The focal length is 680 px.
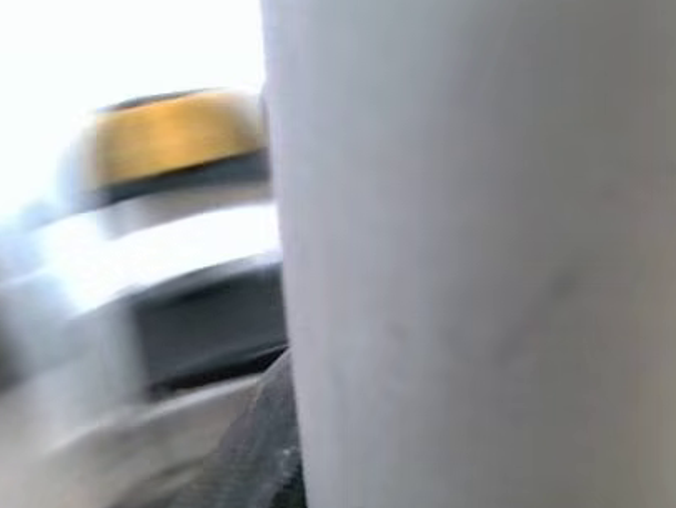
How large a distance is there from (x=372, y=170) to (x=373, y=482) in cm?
2.5

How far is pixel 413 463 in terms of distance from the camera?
0.053 meters

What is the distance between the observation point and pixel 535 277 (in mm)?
51

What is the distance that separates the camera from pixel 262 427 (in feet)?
0.227

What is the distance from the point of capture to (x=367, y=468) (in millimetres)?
54

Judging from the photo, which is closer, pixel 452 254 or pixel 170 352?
pixel 452 254

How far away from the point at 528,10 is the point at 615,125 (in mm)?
10

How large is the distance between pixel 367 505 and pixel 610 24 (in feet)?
0.133

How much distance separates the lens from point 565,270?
0.165 feet

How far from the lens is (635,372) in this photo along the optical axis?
52 mm

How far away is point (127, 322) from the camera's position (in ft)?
3.000

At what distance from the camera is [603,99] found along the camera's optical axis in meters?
0.046

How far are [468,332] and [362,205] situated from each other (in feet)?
0.043

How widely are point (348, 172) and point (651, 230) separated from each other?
0.94 inches

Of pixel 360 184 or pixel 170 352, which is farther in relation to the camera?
pixel 170 352

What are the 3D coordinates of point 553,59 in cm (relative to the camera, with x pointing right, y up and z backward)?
(1.5, 1.3, -4.5)

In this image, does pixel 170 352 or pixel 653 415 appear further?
pixel 170 352

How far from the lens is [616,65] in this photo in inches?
1.79

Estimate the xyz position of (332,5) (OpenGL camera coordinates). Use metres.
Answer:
(0.000, 0.018, -0.051)

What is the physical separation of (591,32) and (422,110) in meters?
0.013

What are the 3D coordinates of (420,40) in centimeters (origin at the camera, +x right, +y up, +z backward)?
(0.6, 1.5, -4.8)
